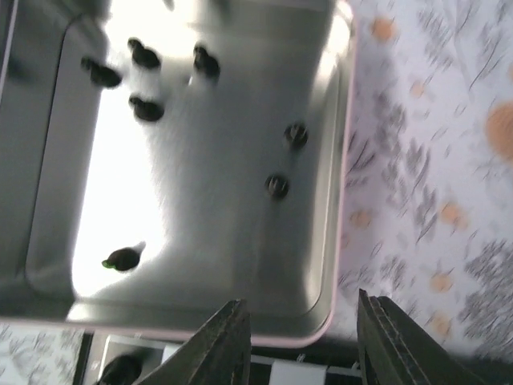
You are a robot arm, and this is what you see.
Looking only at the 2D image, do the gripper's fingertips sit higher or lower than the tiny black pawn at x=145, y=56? lower
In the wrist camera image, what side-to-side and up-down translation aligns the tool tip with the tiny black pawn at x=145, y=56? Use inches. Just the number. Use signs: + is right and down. -4.1, -2.3
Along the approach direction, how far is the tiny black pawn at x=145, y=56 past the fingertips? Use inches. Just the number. 6.1
